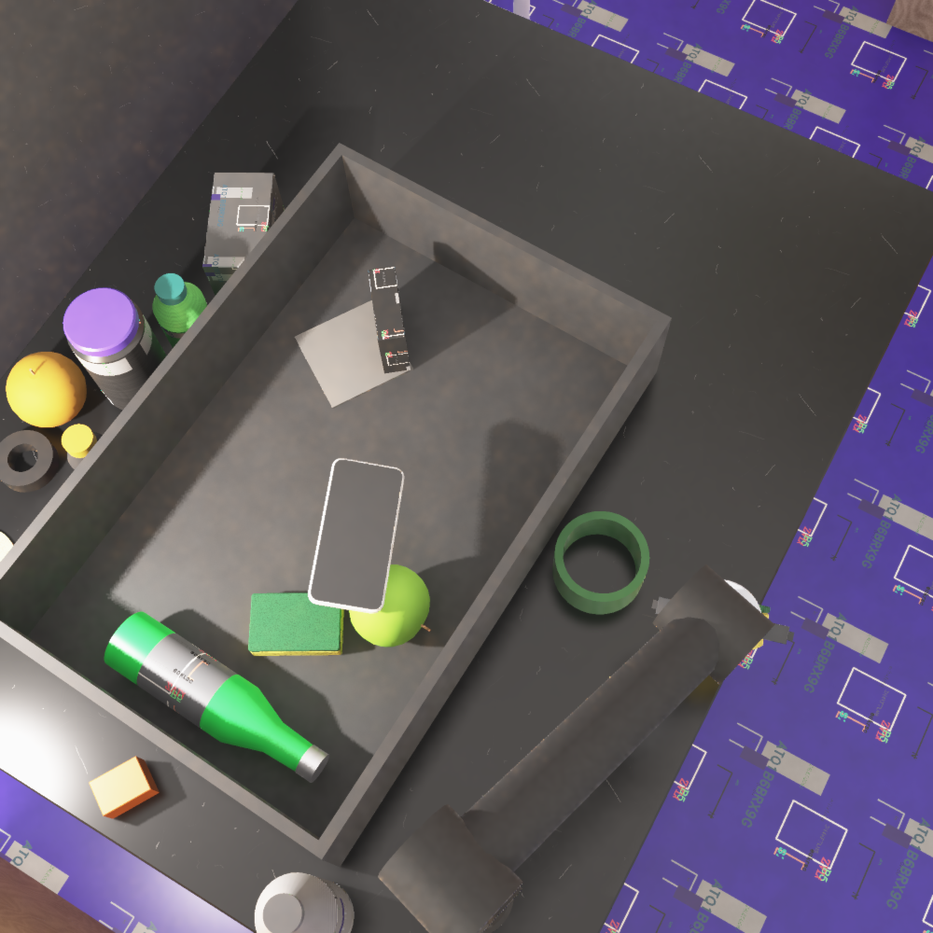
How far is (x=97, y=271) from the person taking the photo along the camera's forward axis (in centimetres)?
132.5

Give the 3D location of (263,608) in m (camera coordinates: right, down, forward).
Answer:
(-0.199, 0.140, 1.146)

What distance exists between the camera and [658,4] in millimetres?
2436

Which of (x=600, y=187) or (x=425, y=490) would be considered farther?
(x=600, y=187)

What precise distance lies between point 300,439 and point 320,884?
1.550 feet

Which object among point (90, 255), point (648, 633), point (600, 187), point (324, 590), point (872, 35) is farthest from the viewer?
point (872, 35)

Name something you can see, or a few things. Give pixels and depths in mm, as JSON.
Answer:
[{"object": "bottle", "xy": [207, 693], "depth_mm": 1081}, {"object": "block", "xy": [123, 787], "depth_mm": 1083}]

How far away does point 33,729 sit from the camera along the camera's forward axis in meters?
1.136

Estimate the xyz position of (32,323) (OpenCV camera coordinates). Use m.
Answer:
(-0.539, -0.178, 1.449)

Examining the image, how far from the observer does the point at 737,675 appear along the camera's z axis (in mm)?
1914

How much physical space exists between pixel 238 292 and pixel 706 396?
1.651 ft

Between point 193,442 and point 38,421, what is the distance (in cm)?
15.8

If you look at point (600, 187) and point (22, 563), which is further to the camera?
point (600, 187)

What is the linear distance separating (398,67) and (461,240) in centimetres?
31.6

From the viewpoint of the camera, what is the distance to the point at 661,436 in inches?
48.56

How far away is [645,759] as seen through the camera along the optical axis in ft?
3.643

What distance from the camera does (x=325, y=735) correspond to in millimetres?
1123

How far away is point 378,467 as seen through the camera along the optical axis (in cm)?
112.9
